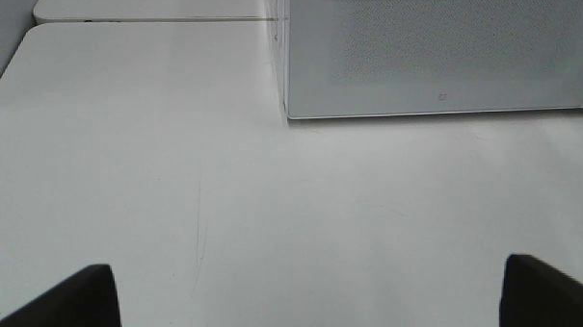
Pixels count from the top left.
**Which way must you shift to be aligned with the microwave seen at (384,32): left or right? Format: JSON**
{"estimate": "right"}

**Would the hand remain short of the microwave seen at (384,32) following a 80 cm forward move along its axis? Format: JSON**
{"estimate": false}

